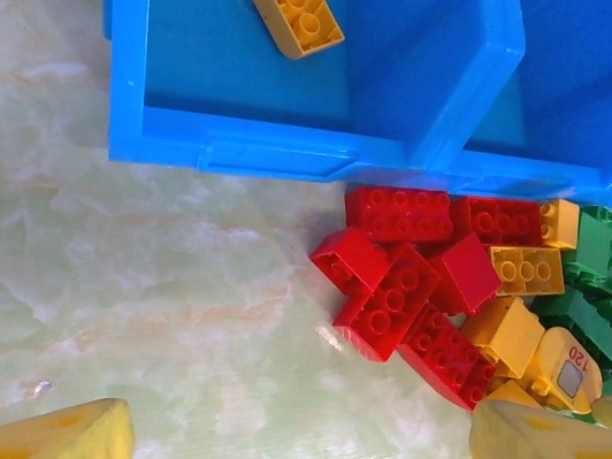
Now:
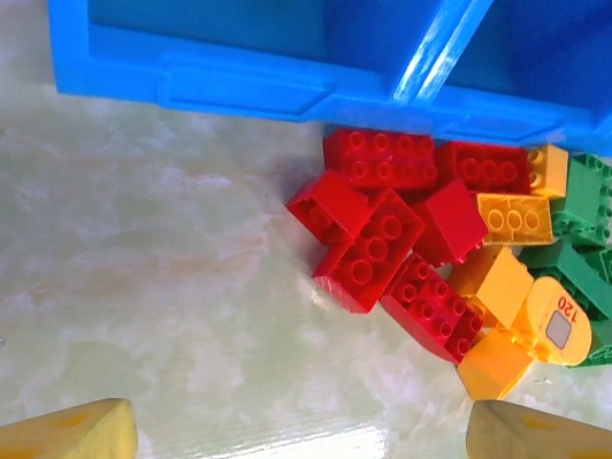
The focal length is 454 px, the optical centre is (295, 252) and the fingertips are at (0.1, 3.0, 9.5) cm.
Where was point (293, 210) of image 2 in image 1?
[317, 262]
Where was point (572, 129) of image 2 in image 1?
[582, 187]
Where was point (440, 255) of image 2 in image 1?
[454, 306]
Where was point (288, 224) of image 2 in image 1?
[311, 275]
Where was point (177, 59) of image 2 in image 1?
[219, 134]
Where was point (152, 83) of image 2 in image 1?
[194, 153]
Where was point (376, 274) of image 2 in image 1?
[393, 324]
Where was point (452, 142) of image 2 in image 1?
[467, 197]
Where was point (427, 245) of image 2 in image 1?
[442, 296]
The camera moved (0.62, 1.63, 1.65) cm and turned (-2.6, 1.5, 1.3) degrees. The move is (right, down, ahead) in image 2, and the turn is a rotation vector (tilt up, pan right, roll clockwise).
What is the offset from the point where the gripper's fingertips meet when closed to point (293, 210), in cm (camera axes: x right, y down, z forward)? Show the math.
Same point in image 1: (317, 262)
Lens distortion: small
With the camera's turn undone = (317, 262) rotated by (2.6, -1.5, -1.3) degrees = (305, 241)
Parallax in y = 241 - 210 = 31 px
Pixels from centre = 241 - 252 = -11 px
Depth = (focal length * move down - pixels from centre * move ahead) / parallax = (454 * 1.63 - (-11) * 1.65) / 31 = (740.02 - (-18.15)) / 31 = 758.17 / 31 = 24.5 cm
Right of the camera = (x - centre x) * depth / focal length = (293 - 295) * 24.5 / 454 = -0.1 cm
Down from the camera = (y - centre y) * depth / focal length = (210 - 252) * 24.5 / 454 = -2.3 cm
Offset = (right, down, depth) - fingertips = (-0.1, -2.3, 24.5) - (0.1, 3.0, 9.5) = (-0.2, -5.3, 15.0) cm
Is that point where the fingertips would close? no
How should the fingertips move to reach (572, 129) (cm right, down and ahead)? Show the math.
Same point in image 1: (582, 187)
Lens distortion: small
With the camera's turn undone = (582, 187) rotated by (2.6, -1.5, -1.3) degrees = (566, 161)
Parallax in y = 161 - 129 = 32 px
Pixels from centre = 161 - 252 = -91 px
Depth = (focal length * move down - pixels from centre * move ahead) / parallax = (454 * 1.63 - (-91) * 1.65) / 32 = (740.02 - (-150.15)) / 32 = 890.17 / 32 = 27.8 cm
Right of the camera ≈ 17.2 cm
Down from the camera ≈ -7.7 cm
Offset = (right, down, depth) - fingertips = (17.2, -7.7, 27.8) - (0.1, 3.0, 9.5) = (17.1, -10.7, 18.3) cm
Is that point where the fingertips would close? no
